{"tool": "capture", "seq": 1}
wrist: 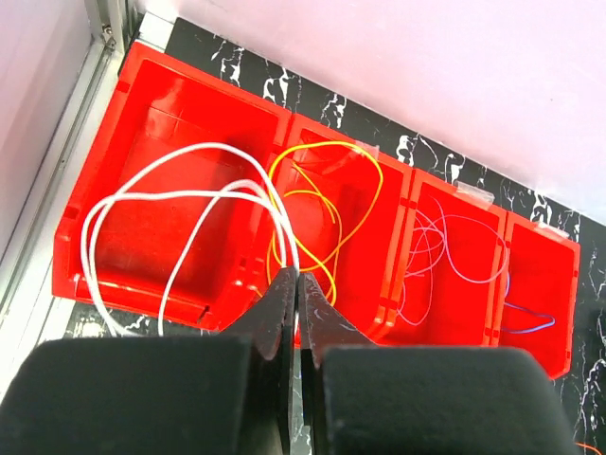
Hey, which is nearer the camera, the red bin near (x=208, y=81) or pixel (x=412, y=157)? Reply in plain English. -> The red bin near (x=208, y=81) is nearer.
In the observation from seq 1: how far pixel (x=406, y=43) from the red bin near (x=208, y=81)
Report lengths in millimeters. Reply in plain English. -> Around 165 mm, point to point.
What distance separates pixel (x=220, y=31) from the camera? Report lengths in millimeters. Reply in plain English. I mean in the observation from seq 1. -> Looks like 347 mm.
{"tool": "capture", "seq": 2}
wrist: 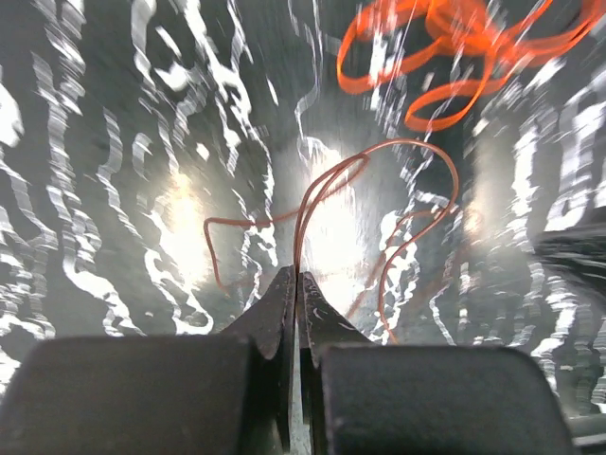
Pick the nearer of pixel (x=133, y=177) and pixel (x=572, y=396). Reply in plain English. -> Closer: pixel (x=133, y=177)
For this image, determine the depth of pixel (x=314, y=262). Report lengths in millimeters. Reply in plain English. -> It's roughly 264 mm from the lens.
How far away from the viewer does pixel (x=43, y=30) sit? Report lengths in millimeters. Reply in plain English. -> That's 216 mm.
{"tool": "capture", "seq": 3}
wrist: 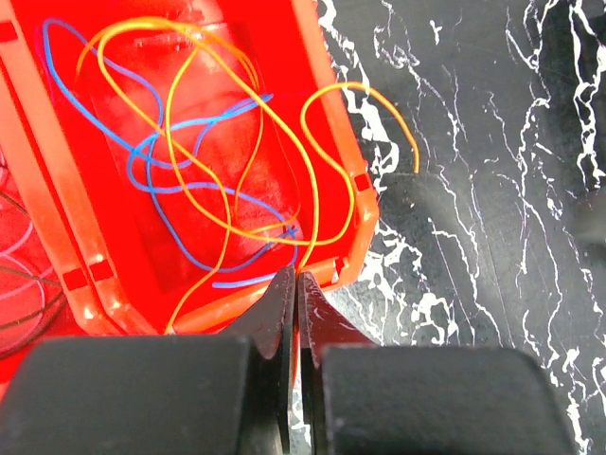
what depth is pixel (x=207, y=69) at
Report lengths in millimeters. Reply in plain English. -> Around 217 mm.
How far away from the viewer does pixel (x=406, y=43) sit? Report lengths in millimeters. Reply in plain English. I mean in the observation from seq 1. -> It's roughly 302 mm from the lens.
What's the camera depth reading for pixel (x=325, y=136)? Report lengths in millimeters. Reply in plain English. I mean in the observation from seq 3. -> Around 168 mm.
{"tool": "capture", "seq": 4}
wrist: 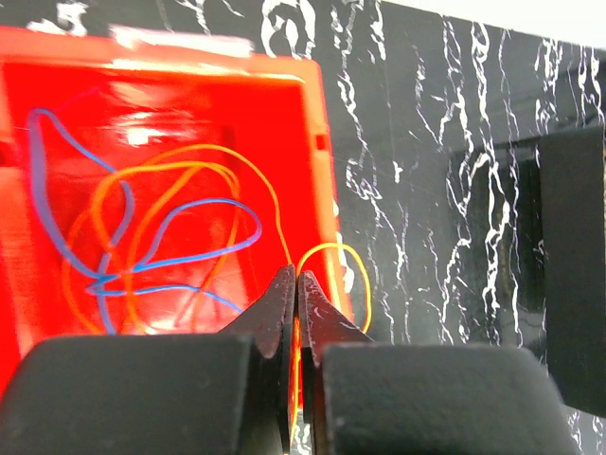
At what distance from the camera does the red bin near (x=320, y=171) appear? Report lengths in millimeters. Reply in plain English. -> Roughly 159 mm from the viewpoint.
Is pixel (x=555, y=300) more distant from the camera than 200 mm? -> yes
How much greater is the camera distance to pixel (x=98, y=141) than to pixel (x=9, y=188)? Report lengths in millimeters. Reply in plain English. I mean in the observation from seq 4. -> About 76 mm.
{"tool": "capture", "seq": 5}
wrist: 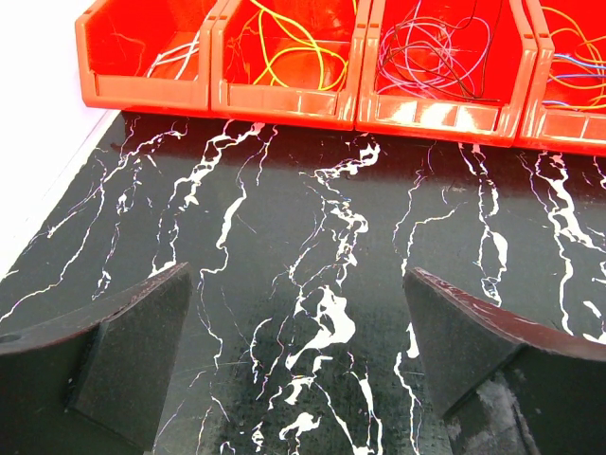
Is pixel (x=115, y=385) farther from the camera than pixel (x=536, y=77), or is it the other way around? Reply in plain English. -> Pixel (x=536, y=77) sits farther back.
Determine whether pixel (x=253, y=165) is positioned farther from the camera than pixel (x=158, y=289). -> yes
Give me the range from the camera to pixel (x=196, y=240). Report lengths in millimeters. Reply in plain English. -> About 274 mm.
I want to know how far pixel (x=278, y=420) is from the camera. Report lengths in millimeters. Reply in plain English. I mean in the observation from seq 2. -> Looks like 64 mm.
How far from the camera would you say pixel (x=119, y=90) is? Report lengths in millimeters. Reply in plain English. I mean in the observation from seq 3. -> I'd say 191 mm.
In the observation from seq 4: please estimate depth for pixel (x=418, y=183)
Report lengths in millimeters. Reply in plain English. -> Close to 306 mm.
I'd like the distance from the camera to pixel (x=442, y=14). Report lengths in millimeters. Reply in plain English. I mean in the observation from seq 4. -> Roughly 317 mm from the viewpoint.
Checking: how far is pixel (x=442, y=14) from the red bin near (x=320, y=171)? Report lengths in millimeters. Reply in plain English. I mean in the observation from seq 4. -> That's roughly 253 mm.
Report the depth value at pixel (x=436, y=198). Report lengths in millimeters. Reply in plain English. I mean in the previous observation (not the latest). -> It's 318 mm away.
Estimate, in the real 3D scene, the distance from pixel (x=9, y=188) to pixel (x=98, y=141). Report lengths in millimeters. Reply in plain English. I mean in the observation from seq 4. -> I'd say 84 mm.
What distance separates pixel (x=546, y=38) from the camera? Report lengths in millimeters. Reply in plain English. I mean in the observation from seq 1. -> 263 mm from the camera.
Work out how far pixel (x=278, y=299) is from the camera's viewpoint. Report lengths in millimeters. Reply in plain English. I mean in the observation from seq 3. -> I'd say 108 mm.
